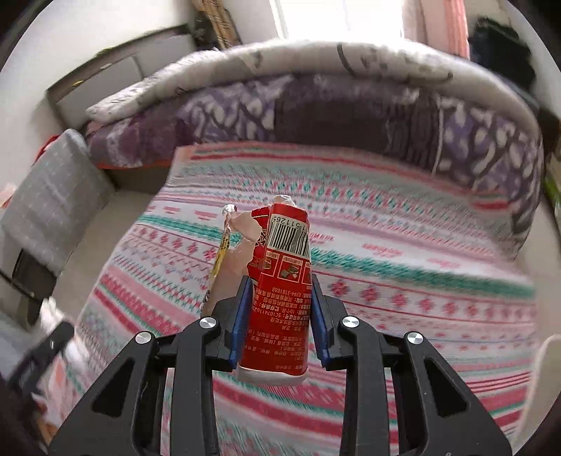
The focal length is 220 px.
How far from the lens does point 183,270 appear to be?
0.771 ft

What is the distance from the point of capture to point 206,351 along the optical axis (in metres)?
0.064

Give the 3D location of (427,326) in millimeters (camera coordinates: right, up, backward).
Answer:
(132, -87, -148)

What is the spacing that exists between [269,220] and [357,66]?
0.364m

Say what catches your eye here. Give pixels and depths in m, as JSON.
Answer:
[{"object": "torn red snack wrapper", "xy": [281, 281], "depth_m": 0.098}, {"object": "folded purple quilt", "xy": [316, 112], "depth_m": 0.303}]

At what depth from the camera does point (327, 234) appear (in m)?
0.222

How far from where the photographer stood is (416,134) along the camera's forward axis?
0.825 feet

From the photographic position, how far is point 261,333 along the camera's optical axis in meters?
0.089

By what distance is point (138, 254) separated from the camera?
0.882 feet

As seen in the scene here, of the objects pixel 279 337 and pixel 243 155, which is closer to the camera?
pixel 279 337

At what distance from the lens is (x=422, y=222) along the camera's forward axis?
0.696 feet

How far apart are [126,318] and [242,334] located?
0.784 feet

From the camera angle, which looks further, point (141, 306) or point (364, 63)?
point (364, 63)

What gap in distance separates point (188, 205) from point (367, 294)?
26.4 centimetres

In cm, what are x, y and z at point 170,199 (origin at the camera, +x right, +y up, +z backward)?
(-18.2, 4.9, -32.3)

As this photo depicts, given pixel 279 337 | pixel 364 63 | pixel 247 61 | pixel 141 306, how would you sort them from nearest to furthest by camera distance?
pixel 279 337
pixel 141 306
pixel 364 63
pixel 247 61

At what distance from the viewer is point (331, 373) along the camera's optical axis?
14.9cm

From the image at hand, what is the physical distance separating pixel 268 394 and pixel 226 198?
0.793 ft
